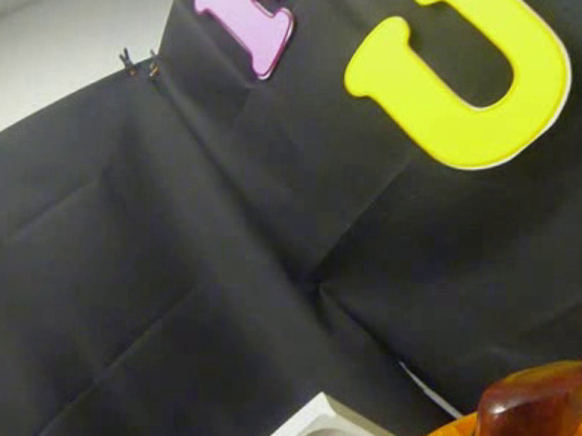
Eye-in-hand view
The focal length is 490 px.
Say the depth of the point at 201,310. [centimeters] 115
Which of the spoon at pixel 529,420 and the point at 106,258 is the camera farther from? point at 106,258
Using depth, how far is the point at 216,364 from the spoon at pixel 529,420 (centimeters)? 115
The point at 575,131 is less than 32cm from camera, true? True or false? False
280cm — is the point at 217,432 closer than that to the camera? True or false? True
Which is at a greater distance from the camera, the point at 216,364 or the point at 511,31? point at 216,364
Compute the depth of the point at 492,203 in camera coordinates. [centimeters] 66
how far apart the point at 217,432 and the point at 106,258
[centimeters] 56
